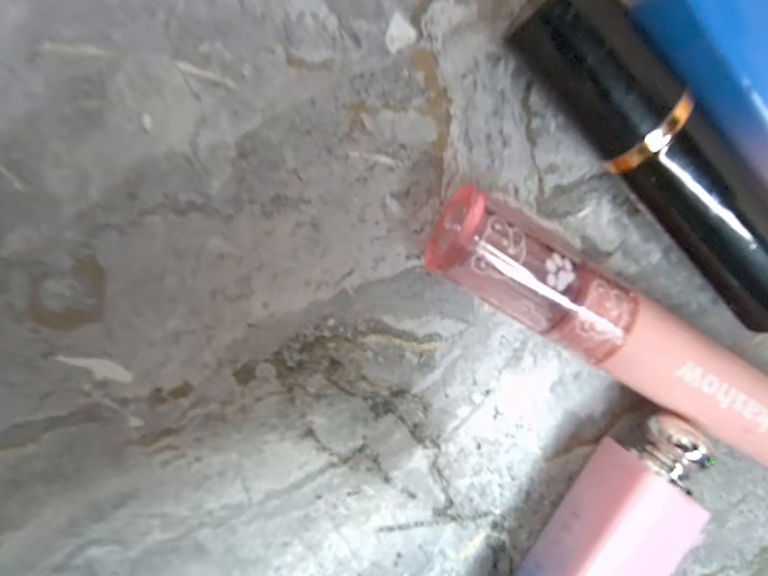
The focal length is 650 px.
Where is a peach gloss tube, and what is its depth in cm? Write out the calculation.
Pixel: (490, 252)
Opposite edges: (615, 378), (659, 305)
Size in the image = sqrt((659 - 615)**2 + (378 - 305)**2) = 85 px
Actual size ~ 1.6 cm
Distance from the camera = focal length * actual size / size in the image = 650 * 1.6 / 85 = 12.2 cm
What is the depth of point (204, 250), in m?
0.119
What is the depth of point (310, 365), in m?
0.128
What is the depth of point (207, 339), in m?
0.122
